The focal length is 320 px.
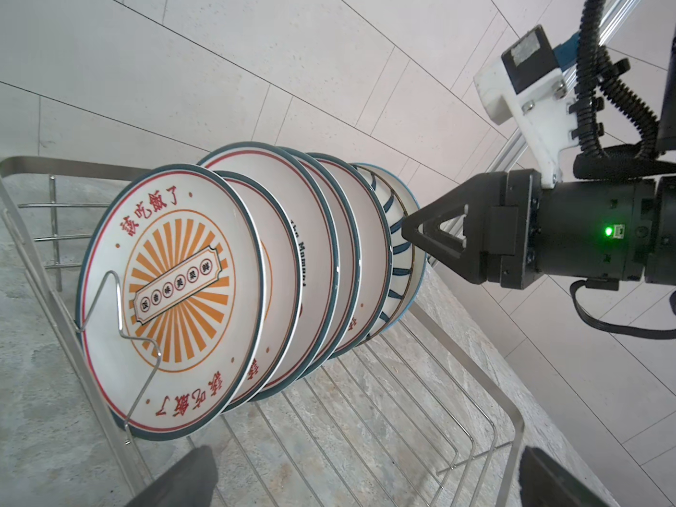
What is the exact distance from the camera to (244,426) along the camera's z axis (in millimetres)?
297

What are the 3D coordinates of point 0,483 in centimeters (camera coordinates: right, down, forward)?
(-20.6, 13.2, 20.5)

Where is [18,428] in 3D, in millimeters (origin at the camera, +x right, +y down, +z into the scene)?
(-216, 112, 230)

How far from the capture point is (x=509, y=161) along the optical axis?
0.77m

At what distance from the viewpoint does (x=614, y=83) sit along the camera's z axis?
17.2cm

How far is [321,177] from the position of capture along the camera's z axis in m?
0.28

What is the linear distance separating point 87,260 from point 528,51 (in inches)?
13.78

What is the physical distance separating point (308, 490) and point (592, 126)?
33.3cm

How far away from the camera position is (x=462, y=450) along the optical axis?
1.295 ft

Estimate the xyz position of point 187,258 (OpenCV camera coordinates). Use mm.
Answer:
(-111, 5, 254)

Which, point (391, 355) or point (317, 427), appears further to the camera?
point (391, 355)

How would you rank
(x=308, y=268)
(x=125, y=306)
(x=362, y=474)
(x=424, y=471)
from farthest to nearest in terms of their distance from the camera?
(x=424, y=471), (x=362, y=474), (x=125, y=306), (x=308, y=268)

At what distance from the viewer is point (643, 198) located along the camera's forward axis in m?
0.16

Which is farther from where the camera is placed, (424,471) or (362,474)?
(424,471)

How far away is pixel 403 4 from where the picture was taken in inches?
19.81

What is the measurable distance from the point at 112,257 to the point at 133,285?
30mm

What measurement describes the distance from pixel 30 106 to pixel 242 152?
31.5cm

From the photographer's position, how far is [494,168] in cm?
78.7

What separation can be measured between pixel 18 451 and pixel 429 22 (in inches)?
26.17

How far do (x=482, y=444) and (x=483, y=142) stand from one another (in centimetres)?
60.0

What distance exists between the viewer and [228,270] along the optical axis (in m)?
0.24

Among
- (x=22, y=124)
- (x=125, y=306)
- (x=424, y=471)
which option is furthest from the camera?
(x=22, y=124)

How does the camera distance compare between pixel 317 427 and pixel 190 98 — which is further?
pixel 190 98
